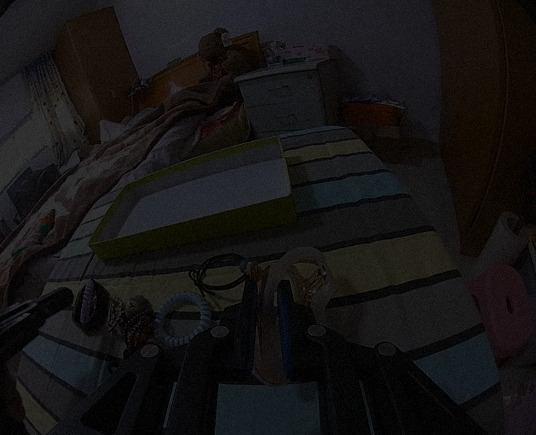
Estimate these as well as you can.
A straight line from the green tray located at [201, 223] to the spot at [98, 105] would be 89 in long.
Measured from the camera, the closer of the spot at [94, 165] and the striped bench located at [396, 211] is the striped bench located at [396, 211].
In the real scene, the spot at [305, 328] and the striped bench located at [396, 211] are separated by 7 in, point to point.
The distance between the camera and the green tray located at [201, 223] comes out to 8 in.
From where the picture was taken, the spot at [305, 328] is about 3 in away.
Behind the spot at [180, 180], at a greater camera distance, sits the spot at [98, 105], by 45 in.
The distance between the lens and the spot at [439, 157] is 42 in.
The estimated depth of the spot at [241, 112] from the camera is 41 in.
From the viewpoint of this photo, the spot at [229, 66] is 39 in away.
